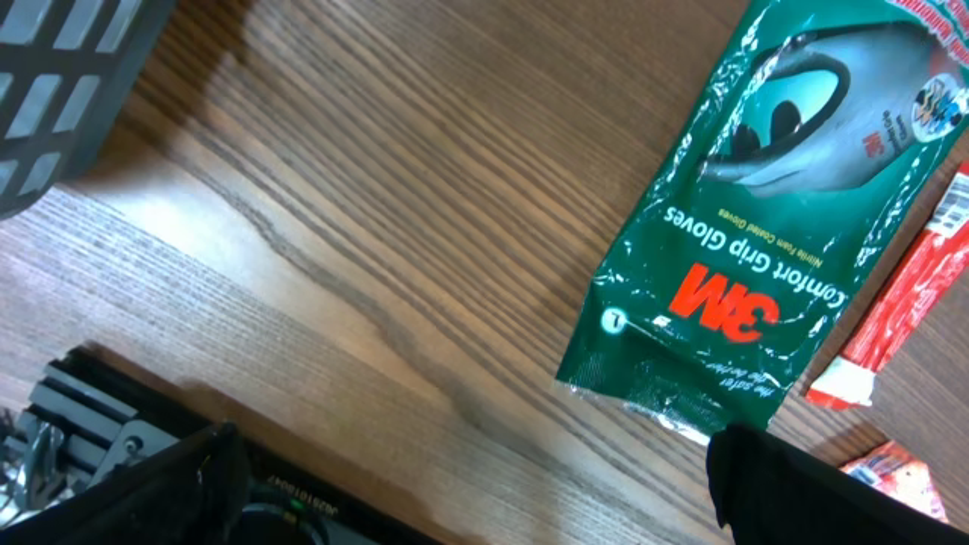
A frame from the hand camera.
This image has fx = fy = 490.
In its own frame, the gripper should go toward the green pack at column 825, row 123 by 7 inches to the right and 1 inch up.
Straight-line range from the fingertips to the packet at column 927, row 273: 12 inches.
Counting only the direction the gripper points, the green pack is ahead of the jaw tips by 7 inches.
